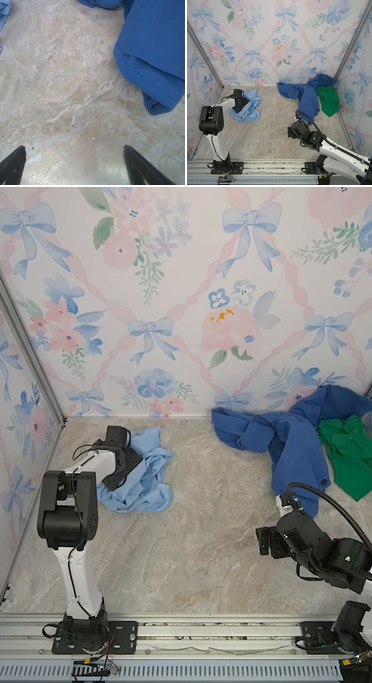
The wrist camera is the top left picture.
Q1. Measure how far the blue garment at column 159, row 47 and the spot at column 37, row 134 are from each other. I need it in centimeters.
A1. about 28.2 cm

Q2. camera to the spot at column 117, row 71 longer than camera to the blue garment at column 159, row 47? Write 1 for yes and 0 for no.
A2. 1

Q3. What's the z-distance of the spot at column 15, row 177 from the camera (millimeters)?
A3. about 72 mm

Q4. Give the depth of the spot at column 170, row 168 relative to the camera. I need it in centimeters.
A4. about 21.6 cm

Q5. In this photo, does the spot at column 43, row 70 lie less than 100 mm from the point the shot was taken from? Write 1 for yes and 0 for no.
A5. 0

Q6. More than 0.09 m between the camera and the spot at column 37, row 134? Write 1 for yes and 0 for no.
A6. 1

